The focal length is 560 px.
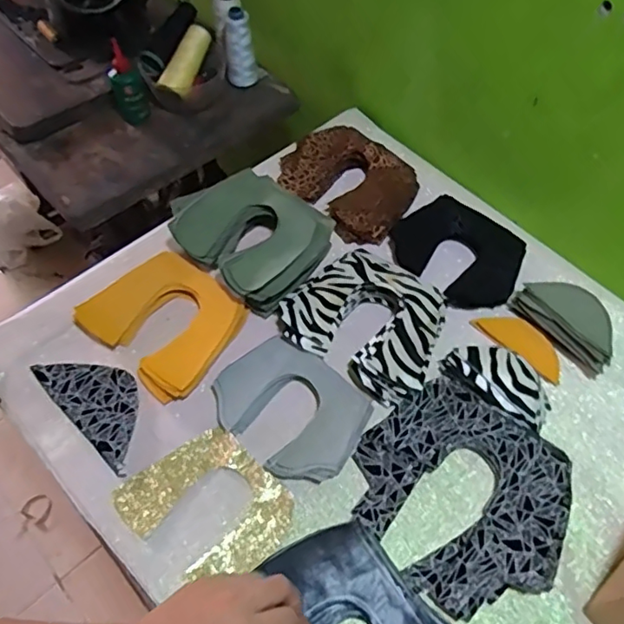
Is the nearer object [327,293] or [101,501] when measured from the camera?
[101,501]

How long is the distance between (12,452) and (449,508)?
1.109 metres

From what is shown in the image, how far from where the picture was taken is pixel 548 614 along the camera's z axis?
501 millimetres

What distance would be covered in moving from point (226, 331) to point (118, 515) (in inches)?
8.28

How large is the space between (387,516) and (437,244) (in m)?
0.331

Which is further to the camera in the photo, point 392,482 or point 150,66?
point 150,66

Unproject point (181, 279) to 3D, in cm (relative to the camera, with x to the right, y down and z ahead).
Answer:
(-15.2, -3.8, 67.2)

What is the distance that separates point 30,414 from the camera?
0.614 metres

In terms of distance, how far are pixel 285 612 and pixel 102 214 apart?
562 millimetres

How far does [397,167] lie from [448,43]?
0.524 feet

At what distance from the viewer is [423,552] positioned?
1.745 feet

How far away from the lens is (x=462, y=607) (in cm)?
49.0

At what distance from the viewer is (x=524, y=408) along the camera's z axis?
571mm

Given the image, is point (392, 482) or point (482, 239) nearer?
point (392, 482)

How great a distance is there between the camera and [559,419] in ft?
1.935

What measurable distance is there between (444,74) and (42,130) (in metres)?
0.567

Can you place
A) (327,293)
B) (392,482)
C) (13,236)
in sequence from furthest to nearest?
(13,236) → (327,293) → (392,482)

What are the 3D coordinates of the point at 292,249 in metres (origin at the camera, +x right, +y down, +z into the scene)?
(-0.021, -0.072, 0.654)

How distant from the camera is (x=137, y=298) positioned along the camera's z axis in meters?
0.659

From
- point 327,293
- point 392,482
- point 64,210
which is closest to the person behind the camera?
point 392,482

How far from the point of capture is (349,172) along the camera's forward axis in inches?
30.87

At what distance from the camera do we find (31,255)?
152.0cm

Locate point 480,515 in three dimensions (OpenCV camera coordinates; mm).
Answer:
(163, 196, 540)
